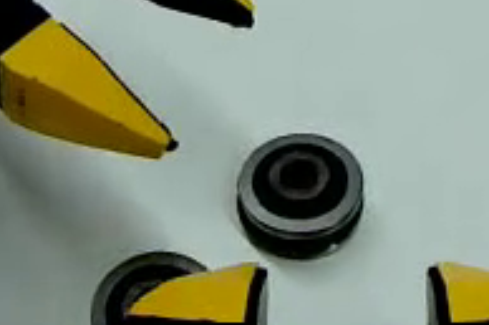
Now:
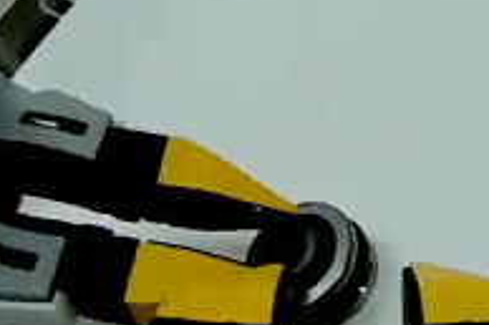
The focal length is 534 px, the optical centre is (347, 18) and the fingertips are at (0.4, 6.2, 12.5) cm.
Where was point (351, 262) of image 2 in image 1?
[350, 215]
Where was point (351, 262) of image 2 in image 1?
[350, 215]
